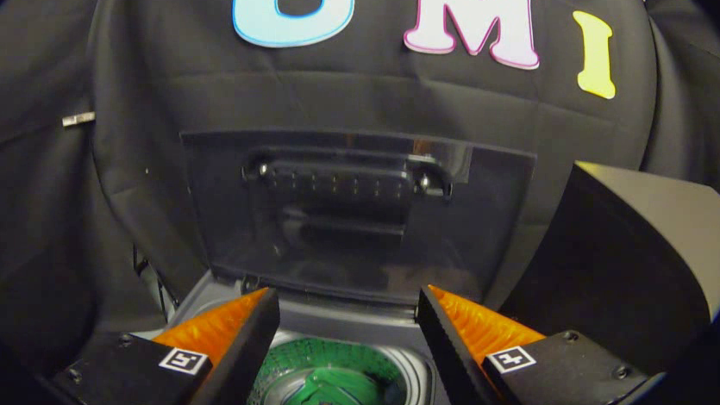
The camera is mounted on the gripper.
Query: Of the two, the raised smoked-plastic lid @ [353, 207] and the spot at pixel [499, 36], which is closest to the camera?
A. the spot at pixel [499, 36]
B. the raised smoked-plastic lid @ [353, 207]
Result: B
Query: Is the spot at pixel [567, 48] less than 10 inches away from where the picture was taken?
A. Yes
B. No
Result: B
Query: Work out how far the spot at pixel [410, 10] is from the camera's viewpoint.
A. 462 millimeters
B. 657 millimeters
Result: A
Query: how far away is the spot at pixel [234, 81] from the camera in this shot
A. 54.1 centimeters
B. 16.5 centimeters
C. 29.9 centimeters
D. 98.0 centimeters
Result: A
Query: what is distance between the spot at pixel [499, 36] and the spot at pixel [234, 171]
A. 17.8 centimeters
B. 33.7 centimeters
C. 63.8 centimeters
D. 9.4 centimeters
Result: C
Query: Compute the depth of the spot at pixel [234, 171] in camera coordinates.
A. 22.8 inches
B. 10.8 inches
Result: B
